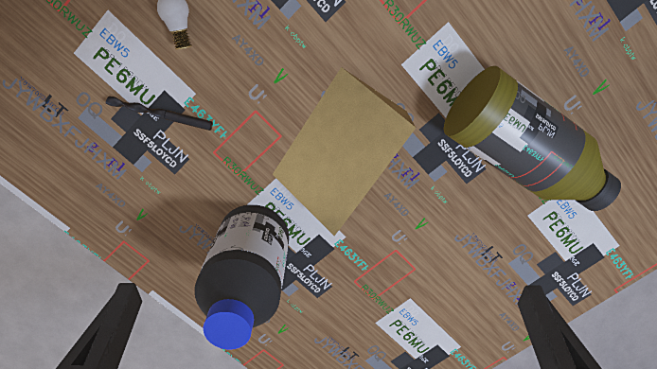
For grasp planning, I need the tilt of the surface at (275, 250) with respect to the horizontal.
90 deg.
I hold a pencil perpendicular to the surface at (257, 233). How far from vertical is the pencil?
90 deg.
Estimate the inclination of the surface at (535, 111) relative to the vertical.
47 deg.
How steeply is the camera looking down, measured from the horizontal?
67 deg.
